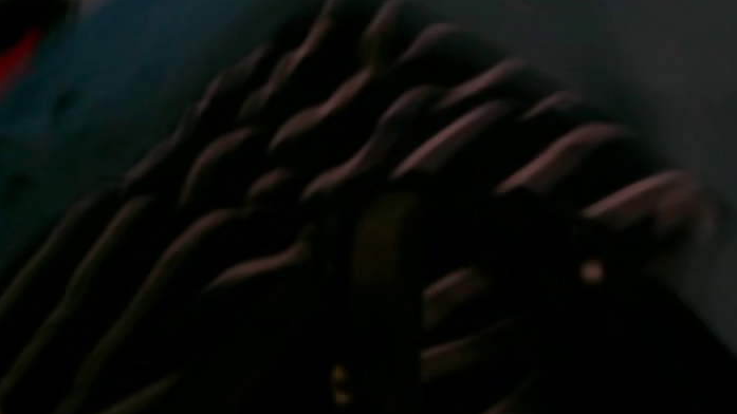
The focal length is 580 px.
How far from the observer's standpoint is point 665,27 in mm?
233

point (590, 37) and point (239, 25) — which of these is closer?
point (590, 37)

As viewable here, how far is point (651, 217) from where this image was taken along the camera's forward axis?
0.199 m

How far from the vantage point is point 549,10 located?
0.267m

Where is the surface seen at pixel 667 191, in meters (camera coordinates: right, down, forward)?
(0.111, -0.006, 0.201)

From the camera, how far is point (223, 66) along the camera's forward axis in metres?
0.366

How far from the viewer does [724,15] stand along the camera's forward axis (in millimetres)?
223

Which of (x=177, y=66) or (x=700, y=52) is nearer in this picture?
(x=700, y=52)

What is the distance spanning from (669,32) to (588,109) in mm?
48

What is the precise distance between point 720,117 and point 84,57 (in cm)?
40.1

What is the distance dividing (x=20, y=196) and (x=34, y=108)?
7.0 cm

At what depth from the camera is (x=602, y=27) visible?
248 mm

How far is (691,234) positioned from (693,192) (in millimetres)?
17

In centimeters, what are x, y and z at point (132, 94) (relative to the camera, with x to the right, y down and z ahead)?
(-14.0, -6.7, 39.6)

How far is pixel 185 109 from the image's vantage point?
0.363 m

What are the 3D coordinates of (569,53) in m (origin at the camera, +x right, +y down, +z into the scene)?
(0.089, -0.067, 0.251)

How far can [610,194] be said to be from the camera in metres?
0.209

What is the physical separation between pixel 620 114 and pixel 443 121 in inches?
2.90

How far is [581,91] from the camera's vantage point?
24.0 cm
